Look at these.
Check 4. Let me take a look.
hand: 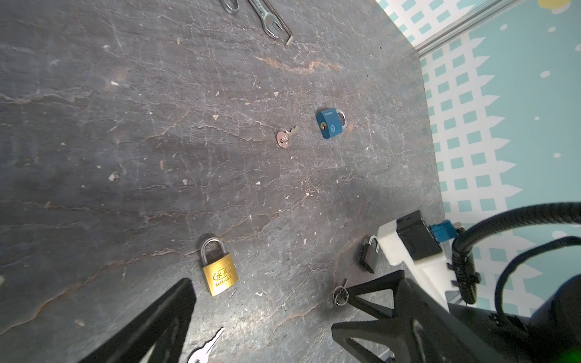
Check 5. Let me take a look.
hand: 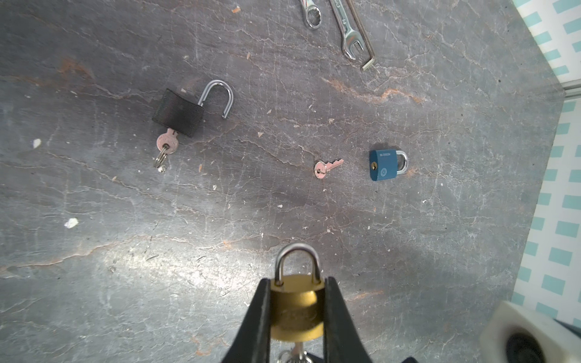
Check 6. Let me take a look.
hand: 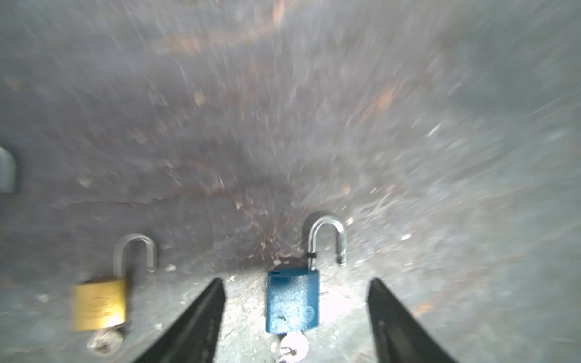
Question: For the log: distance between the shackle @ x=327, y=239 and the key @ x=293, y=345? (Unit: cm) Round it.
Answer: 8

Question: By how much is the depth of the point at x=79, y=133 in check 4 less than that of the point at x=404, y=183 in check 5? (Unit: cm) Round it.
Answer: 16

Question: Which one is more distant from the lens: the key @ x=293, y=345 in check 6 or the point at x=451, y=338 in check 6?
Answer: point at x=451, y=338 in check 6

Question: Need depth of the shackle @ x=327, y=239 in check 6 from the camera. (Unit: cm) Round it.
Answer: 16

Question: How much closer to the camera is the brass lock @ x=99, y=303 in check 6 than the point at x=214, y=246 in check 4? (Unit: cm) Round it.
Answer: 6

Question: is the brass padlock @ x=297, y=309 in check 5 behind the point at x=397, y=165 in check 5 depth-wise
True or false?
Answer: False

